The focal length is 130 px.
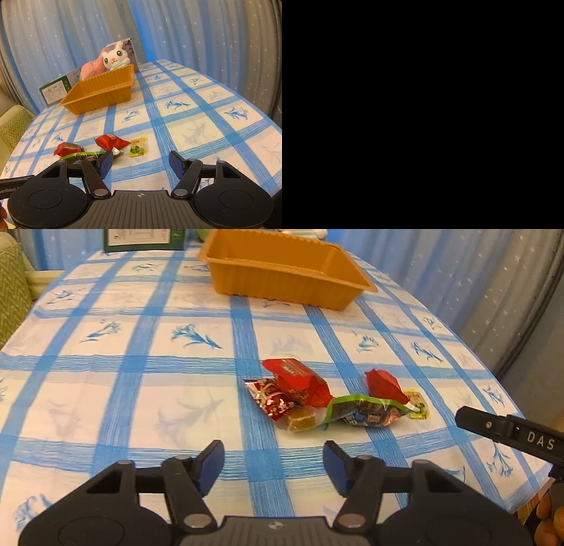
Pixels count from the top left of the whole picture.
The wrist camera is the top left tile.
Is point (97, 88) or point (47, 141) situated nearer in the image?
point (47, 141)

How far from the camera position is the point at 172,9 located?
25.24 inches

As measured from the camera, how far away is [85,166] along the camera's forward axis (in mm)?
81

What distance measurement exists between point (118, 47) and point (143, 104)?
0.38 meters

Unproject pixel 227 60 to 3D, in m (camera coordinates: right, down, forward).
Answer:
(0.622, -0.402, 0.778)

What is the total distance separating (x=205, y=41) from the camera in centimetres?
69.7

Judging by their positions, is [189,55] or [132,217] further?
[189,55]

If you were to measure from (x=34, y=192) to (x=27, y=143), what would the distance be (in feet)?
1.71

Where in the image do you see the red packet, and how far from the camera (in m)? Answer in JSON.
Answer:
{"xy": [110, 141], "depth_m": 0.235}

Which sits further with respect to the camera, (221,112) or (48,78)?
(48,78)

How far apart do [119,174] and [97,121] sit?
0.678ft

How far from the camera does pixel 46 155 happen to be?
29.5cm

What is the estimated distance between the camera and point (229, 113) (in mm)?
251

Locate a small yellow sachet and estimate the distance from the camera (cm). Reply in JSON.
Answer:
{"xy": [138, 146], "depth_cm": 23.4}

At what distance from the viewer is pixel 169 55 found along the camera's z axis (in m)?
0.83

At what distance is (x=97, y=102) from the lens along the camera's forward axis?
0.42 meters

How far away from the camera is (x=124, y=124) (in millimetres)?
326

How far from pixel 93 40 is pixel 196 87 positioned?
2.681 ft

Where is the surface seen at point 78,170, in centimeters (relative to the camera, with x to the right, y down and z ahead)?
(-4.2, 3.7, 7.9)

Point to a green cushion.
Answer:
(12, 127)
